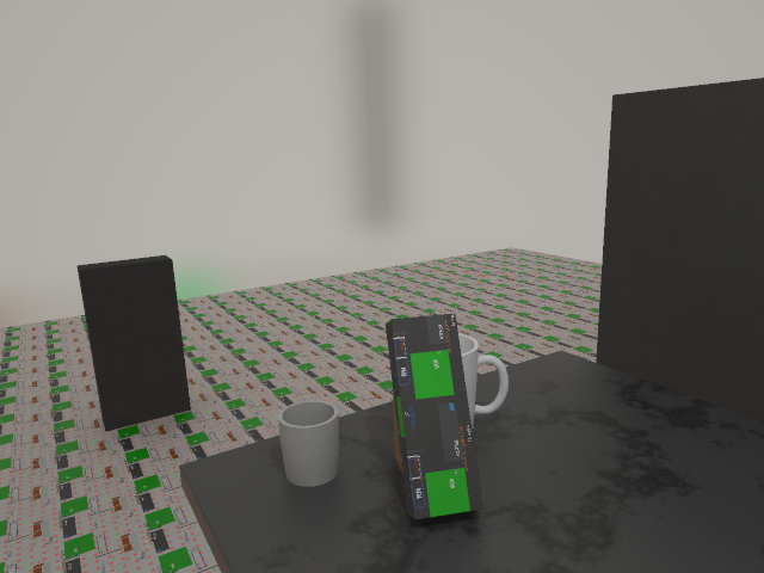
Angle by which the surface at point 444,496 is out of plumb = 26°
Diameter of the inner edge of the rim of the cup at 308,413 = 2 inches
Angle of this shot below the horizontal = 14°
